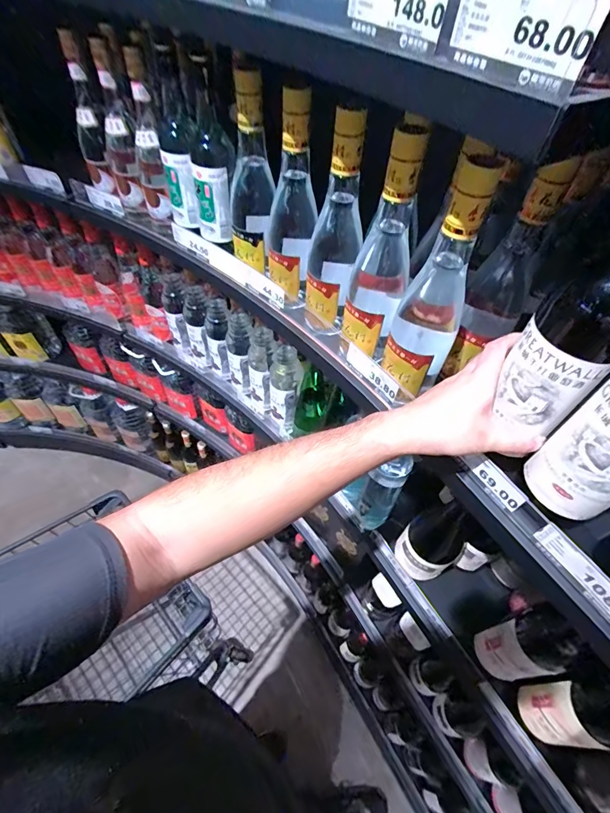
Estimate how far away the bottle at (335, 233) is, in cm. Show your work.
Edge pixels: (361, 108), (320, 331)
Real size ≈ 27.7 cm
Size in the image = √((361 − 320)² + (331 − 108)²) = 227 px
Focal length ≈ 390 px
Depth = focal length × real size ÷ size in the image = 390 × 27.7 ÷ 227 = 47.6 cm
